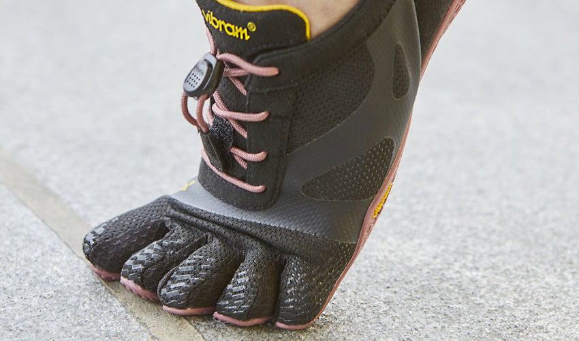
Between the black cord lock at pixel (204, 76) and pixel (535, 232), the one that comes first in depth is the black cord lock at pixel (204, 76).
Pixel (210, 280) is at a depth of 0.48 meters.
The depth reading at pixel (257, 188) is 0.50 meters.
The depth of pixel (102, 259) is 0.52 meters.
